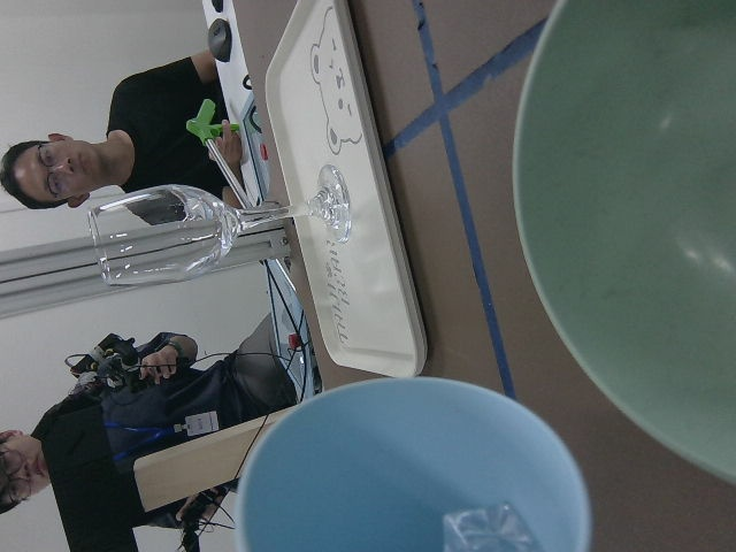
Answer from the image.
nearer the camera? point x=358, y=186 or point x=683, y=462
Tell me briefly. Point x=683, y=462, it seems.
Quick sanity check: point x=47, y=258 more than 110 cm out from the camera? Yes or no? No.
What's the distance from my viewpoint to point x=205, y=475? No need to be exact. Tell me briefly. Maybe 118 cm.
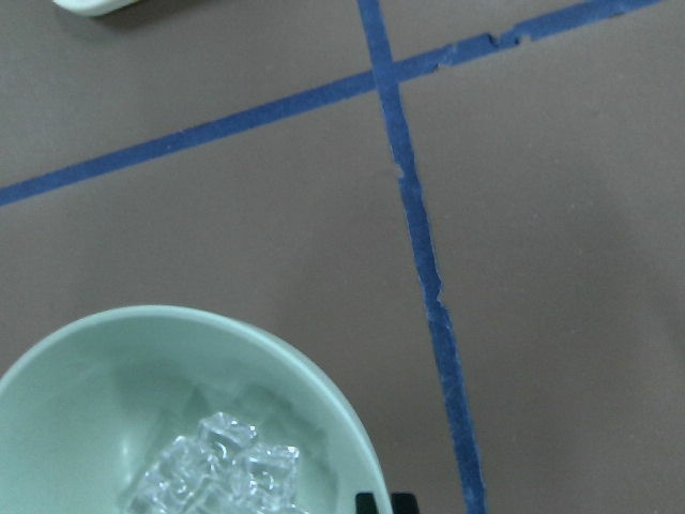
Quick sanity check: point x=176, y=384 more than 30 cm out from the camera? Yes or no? No.
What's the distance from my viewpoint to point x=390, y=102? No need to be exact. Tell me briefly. Maybe 23 cm.
